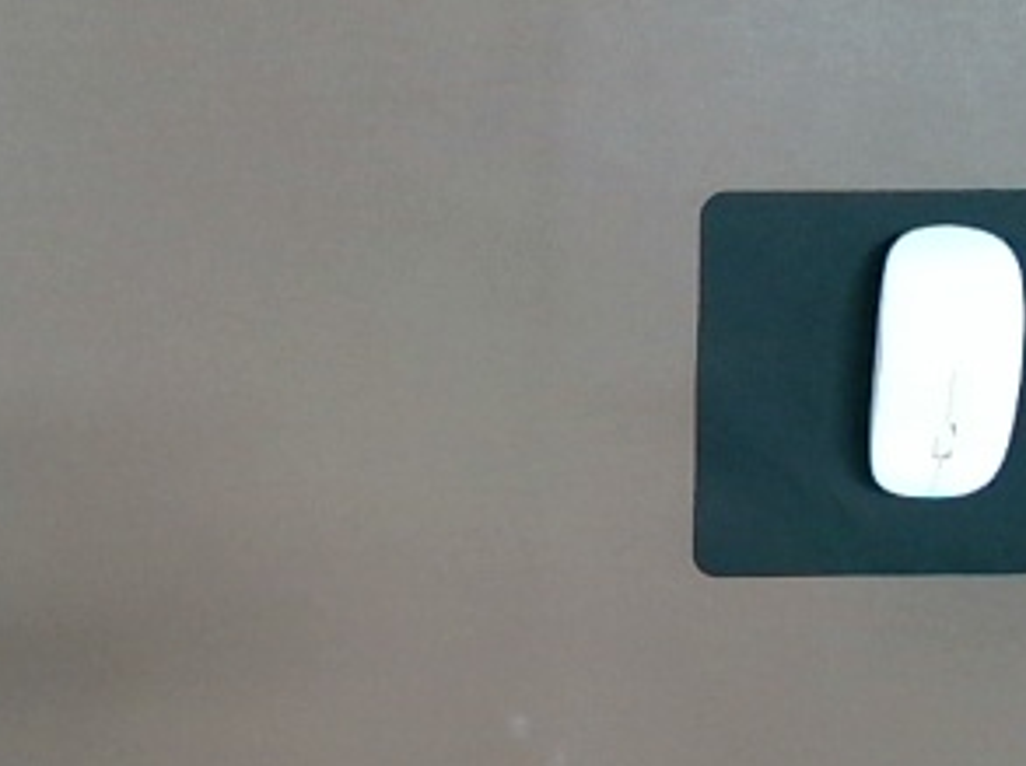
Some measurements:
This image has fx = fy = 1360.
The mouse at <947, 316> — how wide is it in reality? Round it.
0.06 meters.

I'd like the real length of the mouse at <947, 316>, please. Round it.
0.11 meters.

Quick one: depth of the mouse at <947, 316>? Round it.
0.55 meters.

